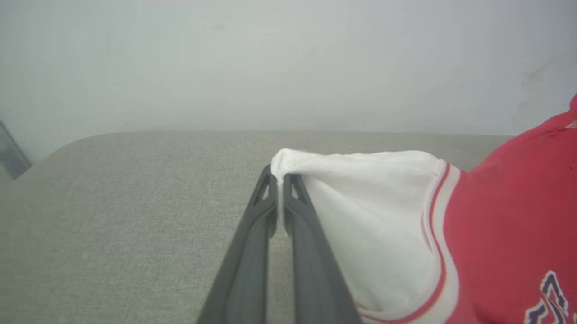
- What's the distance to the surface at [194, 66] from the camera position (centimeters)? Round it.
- ~50 cm
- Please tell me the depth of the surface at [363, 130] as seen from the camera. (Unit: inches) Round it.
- ~25 in
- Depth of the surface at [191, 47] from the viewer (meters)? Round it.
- ~0.48 m
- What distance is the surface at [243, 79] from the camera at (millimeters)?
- ~523 mm
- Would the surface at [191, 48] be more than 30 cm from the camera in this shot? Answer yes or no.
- yes
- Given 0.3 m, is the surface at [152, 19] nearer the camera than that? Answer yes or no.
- no
